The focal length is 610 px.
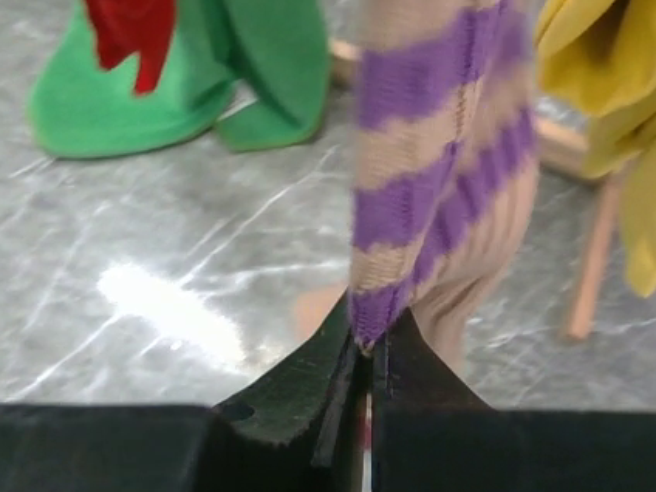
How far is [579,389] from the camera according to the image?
1.306 feet

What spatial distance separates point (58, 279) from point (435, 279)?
35.7 cm

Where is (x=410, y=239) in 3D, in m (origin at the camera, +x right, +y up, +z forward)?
(0.013, 0.001, 0.093)

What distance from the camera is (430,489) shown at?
31 mm

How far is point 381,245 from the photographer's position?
9.1 centimetres

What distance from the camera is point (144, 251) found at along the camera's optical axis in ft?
1.410

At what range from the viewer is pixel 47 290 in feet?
1.372

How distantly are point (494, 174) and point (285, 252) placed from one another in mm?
317

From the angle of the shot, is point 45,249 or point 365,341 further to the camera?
point 45,249

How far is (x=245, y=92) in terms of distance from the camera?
478 millimetres

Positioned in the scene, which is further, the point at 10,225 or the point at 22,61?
the point at 22,61

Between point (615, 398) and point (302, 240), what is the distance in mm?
241

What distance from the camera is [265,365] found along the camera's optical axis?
402 millimetres

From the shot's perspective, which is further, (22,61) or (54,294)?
(22,61)

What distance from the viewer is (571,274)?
429mm

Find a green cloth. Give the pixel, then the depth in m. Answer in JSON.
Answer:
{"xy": [231, 30], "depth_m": 0.409}

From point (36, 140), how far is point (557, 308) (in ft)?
1.291

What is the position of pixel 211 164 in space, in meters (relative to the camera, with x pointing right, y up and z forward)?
(-0.085, 0.060, 0.455)
